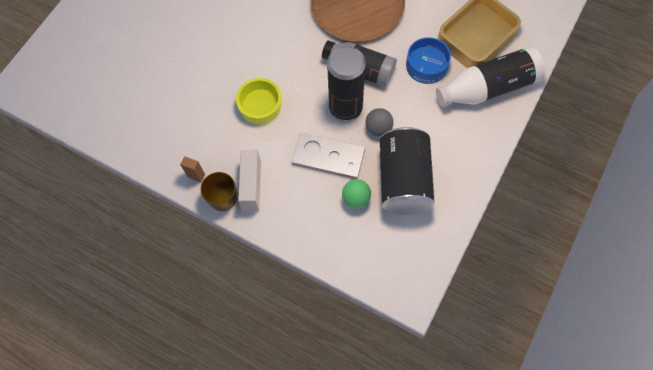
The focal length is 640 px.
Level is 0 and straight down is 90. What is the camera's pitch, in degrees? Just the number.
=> 69
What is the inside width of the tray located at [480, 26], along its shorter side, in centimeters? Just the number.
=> 7.9
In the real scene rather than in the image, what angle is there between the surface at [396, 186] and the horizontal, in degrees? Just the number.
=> 31
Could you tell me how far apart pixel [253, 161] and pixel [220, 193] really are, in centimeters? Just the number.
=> 7.4
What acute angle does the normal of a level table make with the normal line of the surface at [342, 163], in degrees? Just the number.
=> 1
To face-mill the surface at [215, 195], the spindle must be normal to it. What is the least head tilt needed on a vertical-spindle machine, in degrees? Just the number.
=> 0
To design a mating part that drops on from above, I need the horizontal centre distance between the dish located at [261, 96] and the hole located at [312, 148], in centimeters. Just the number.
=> 11.4
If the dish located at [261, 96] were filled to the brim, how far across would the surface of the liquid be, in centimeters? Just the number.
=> 6.0
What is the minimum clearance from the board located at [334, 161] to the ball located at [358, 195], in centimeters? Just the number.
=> 1.1
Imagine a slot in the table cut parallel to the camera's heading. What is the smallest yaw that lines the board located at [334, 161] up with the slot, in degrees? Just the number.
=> 72
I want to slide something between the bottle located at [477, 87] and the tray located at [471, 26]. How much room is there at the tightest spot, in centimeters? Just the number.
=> 0.7
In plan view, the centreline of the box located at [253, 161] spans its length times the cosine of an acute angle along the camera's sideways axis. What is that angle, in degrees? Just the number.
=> 90
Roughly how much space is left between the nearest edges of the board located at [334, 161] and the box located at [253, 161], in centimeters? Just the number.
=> 4.7
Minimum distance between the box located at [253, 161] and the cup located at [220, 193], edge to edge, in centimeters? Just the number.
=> 0.5
